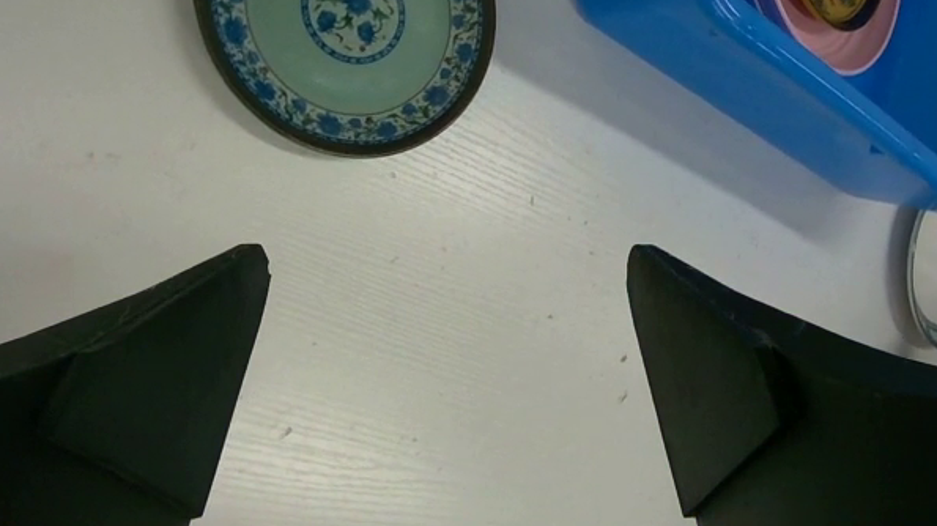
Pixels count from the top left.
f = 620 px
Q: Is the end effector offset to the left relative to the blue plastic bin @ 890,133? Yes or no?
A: yes
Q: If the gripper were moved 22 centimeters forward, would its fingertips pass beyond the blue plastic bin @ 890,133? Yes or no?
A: yes
